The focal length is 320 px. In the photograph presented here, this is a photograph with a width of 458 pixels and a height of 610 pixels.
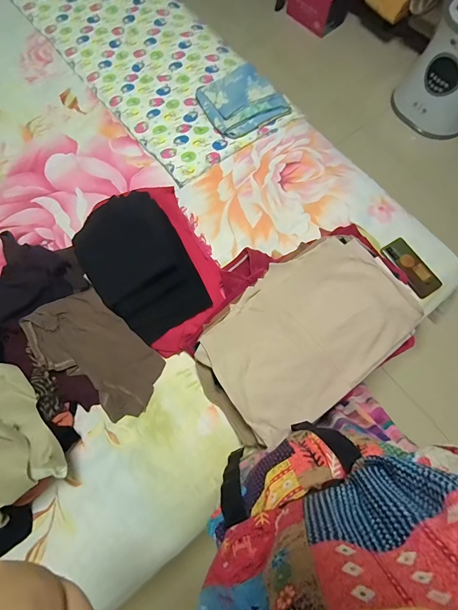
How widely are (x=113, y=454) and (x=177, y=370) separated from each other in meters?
0.224

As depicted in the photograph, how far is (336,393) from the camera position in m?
0.665

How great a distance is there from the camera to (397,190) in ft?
5.717

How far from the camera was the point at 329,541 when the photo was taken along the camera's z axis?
261mm

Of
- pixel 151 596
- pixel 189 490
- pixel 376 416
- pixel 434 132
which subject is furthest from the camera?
pixel 434 132

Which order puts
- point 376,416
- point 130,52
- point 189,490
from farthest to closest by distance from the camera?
point 130,52 > point 189,490 > point 376,416

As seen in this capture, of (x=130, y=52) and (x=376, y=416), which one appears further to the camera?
(x=130, y=52)

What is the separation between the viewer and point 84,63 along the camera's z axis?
1.002 meters

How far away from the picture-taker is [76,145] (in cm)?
93.4

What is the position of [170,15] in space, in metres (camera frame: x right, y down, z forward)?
(-0.201, -0.991, 1.078)

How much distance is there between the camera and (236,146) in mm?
929

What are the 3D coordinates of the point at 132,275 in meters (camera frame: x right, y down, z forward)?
(-0.219, -0.067, 0.726)

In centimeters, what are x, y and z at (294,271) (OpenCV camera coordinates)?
(14.6, -7.5, 71.9)

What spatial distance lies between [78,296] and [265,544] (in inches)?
24.60

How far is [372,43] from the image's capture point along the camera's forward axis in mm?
1748

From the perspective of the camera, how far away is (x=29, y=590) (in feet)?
0.669

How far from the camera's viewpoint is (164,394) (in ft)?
2.457

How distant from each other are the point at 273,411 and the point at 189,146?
740mm

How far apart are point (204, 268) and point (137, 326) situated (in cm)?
21.0

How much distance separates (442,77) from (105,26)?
1.376 metres

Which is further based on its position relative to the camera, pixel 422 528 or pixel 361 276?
pixel 361 276

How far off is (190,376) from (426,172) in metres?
1.623

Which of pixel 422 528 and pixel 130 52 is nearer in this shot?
pixel 422 528
